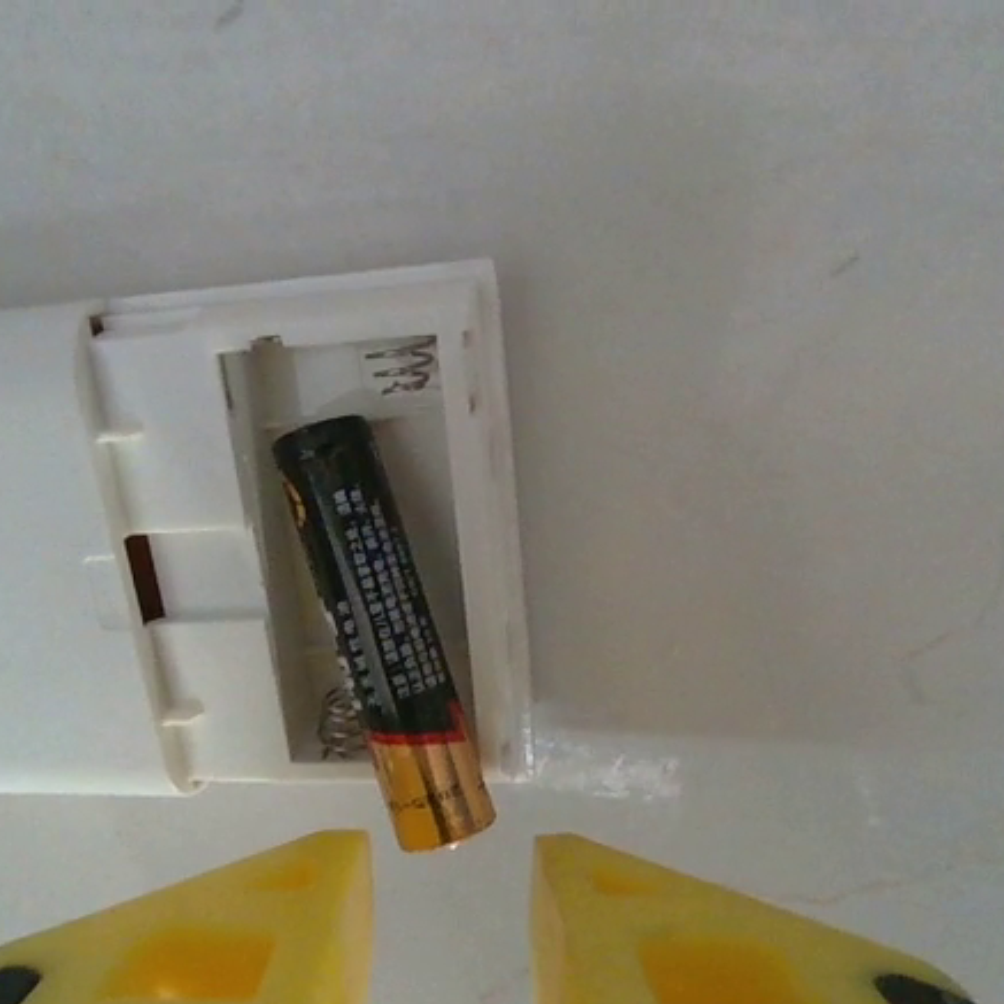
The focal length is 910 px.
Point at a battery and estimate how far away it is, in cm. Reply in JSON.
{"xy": [371, 609], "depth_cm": 8.9}
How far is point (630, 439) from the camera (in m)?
0.09
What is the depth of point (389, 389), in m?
0.09
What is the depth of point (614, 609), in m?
0.10
